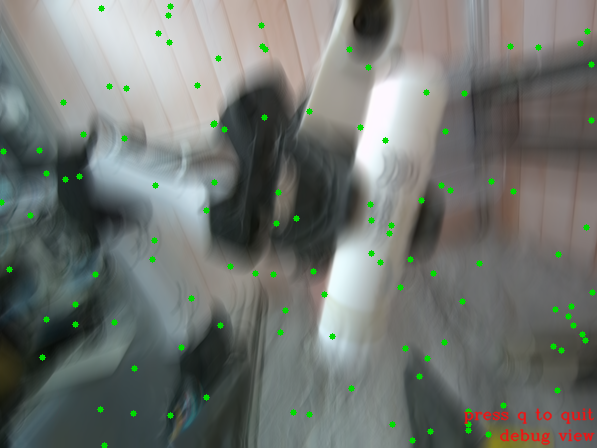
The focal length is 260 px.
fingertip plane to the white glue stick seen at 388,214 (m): 0.009
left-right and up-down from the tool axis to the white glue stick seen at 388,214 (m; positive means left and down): [-0.021, -0.055]
